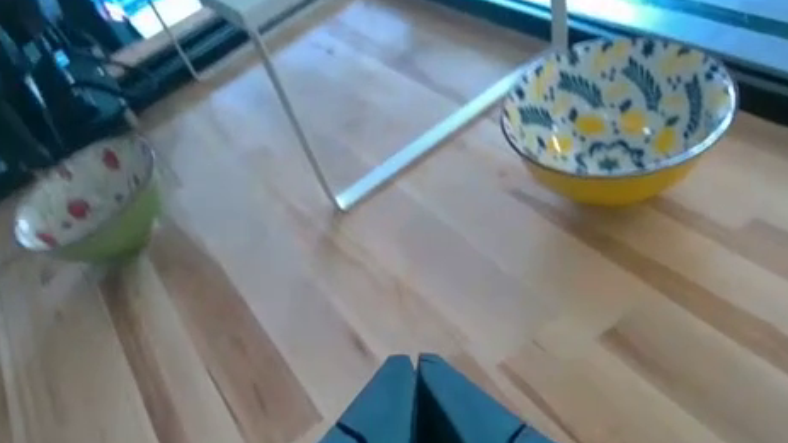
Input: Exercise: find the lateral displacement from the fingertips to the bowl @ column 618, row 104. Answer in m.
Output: 0.149 meters to the right
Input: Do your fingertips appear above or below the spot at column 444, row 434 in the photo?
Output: above
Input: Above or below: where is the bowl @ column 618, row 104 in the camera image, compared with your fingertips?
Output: above
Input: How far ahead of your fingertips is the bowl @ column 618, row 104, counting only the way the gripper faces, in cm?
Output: around 27.0 centimeters
